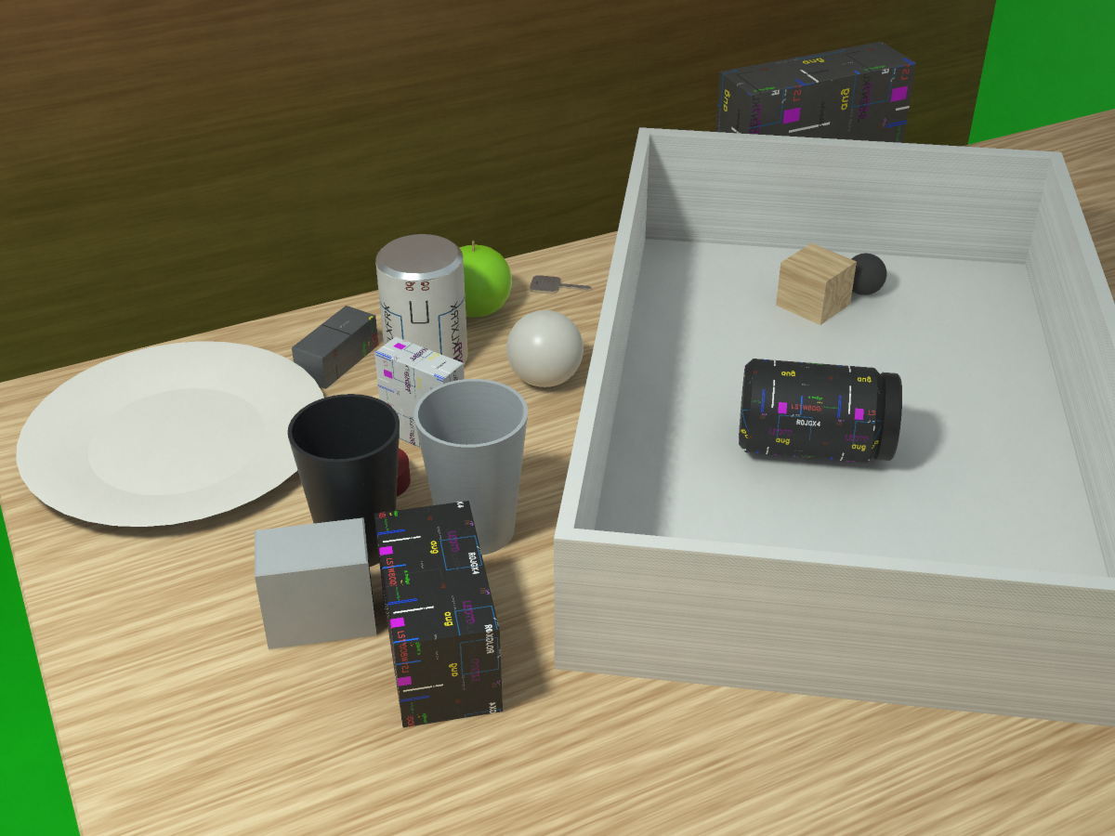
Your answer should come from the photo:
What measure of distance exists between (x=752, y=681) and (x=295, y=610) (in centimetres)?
31.2

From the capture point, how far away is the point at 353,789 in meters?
0.845

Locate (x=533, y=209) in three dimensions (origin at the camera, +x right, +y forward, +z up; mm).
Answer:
(-30, 1717, 264)

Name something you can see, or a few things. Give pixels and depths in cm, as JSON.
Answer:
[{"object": "block", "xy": [314, 582], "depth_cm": 90.8}, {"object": "plate", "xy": [165, 434], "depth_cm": 112.6}]

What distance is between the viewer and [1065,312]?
3.854ft

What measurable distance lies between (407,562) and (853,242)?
665 millimetres

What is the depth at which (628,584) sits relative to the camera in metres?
0.867

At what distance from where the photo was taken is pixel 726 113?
1.358m

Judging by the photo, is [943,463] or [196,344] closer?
[943,463]

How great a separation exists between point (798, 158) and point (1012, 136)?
1.348 feet

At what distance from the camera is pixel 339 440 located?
3.291ft

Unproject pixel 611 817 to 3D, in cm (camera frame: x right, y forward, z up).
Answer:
(3.3, 82.8, -24.4)

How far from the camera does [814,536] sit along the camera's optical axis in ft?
3.367

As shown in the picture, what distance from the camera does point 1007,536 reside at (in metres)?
1.026

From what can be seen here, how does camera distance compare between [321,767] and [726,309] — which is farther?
[726,309]

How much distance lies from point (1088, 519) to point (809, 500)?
0.212 meters

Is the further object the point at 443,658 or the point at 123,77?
the point at 123,77

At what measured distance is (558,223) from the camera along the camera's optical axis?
5.730 ft
